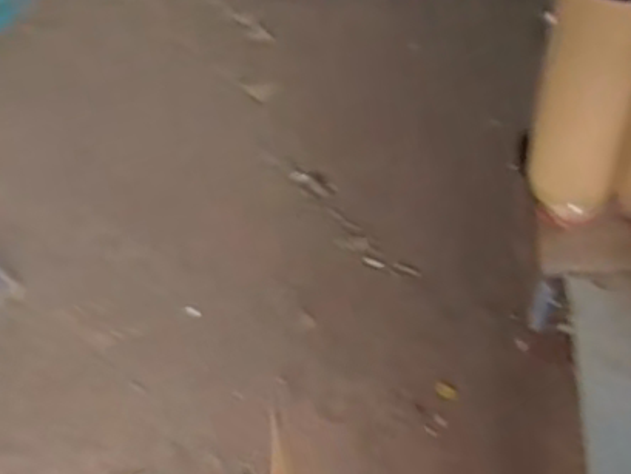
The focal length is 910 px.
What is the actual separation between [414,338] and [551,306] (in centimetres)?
28.5

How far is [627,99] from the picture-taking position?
115.8 centimetres

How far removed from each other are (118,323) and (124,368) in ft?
0.42

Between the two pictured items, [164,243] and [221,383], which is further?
[164,243]

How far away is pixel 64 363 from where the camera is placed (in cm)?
182.3

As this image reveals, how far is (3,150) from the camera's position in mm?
2178

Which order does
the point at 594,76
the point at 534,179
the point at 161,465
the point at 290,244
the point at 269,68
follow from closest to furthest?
the point at 594,76 < the point at 534,179 < the point at 161,465 < the point at 290,244 < the point at 269,68

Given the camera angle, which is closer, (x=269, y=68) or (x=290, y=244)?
(x=290, y=244)

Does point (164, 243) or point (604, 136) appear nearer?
point (604, 136)

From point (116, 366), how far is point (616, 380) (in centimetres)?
100.8

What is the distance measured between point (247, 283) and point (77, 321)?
13.49 inches

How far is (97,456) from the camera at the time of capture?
163.4 centimetres

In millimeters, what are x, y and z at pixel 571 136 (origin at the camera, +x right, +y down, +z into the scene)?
(361, -142, 1250)

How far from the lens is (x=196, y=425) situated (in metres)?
1.63

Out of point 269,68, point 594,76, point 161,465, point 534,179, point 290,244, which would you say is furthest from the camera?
point 269,68

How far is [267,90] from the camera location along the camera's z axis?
7.618 ft

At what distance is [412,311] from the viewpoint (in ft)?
5.89

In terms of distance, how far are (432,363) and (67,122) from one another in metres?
1.07

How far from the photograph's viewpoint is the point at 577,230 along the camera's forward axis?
1.34 m

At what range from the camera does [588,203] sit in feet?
4.25

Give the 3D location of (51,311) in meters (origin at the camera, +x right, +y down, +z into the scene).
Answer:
(-0.525, 0.151, 1.915)

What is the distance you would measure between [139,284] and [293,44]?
2.786ft

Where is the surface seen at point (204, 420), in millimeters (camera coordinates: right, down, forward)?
(-192, 324, 1627)
